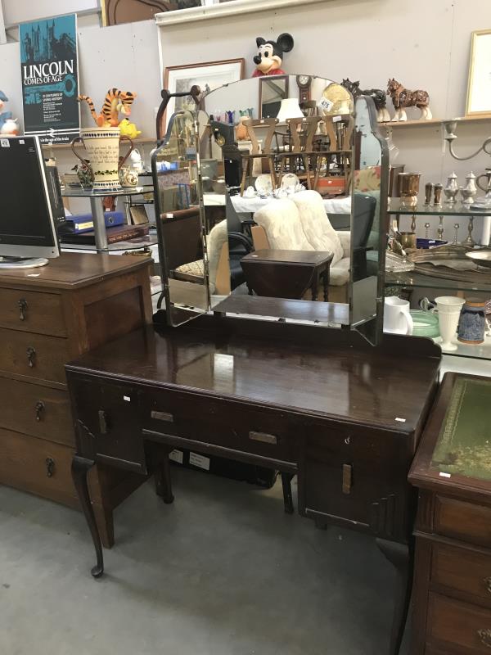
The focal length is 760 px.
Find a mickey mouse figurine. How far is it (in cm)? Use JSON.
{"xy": [272, 55], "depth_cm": 359.4}
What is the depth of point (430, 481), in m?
1.78
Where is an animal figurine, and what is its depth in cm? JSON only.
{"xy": [110, 107], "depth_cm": 306.6}
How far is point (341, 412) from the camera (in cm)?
189.9
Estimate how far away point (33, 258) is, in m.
2.47
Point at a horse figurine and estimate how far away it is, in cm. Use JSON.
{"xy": [373, 95], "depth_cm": 347.3}
